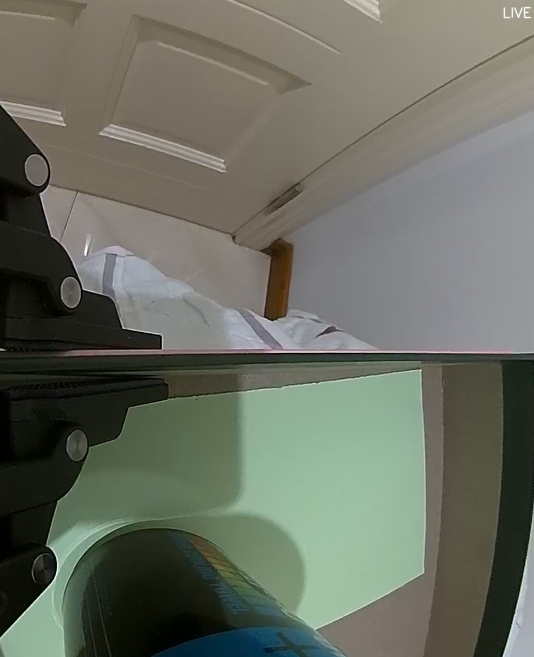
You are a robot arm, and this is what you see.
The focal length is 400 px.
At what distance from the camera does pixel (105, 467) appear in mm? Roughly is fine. About 135 mm.
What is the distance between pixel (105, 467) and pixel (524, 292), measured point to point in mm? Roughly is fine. Somewhere around 621 mm.
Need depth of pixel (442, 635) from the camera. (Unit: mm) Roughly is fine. 191 mm, roughly.
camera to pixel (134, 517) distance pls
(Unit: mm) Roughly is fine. Its depth is about 136 mm.
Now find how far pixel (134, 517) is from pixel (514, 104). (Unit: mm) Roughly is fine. They're about 827 mm apart.
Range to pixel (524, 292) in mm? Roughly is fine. It's about 525 mm away.
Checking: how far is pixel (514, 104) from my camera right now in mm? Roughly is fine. Close to 540 mm.
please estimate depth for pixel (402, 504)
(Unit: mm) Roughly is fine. Looks like 196 mm.
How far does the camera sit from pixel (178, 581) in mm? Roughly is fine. 96 mm.
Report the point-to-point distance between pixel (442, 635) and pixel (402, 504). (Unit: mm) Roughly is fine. My estimate is 122 mm.
